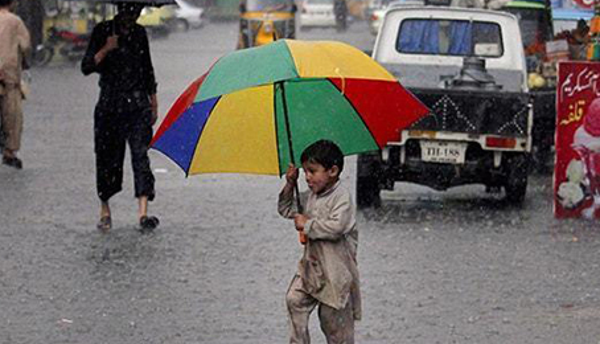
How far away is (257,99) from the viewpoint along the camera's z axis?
8604 millimetres

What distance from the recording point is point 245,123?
864cm

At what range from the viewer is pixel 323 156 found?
8.20m

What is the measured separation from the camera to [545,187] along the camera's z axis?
62.1ft

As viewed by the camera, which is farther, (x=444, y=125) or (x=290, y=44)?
(x=444, y=125)

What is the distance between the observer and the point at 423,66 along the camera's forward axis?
18.2 m

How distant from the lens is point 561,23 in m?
33.1

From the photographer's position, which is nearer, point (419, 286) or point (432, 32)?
point (419, 286)

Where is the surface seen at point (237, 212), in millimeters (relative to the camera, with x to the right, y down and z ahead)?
(-527, 338, 16156)

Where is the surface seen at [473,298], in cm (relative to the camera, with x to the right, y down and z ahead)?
(101, 73, 1119)

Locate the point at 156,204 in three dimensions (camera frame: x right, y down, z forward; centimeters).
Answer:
(-125, 28, 1674)

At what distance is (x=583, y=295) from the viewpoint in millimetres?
11281

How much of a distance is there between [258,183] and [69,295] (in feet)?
25.7

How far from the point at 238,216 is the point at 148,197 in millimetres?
1281

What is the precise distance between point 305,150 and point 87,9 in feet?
173

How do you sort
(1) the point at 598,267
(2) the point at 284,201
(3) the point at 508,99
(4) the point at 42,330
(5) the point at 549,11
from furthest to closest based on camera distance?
(5) the point at 549,11 > (3) the point at 508,99 > (1) the point at 598,267 > (4) the point at 42,330 > (2) the point at 284,201

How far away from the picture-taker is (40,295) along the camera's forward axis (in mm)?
11202

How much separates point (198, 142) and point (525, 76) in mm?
9680

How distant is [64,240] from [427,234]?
273 cm

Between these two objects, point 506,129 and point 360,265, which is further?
point 506,129

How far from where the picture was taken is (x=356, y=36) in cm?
7479

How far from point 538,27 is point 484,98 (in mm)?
10019

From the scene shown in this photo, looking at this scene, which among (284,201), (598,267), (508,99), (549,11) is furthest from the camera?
(549,11)
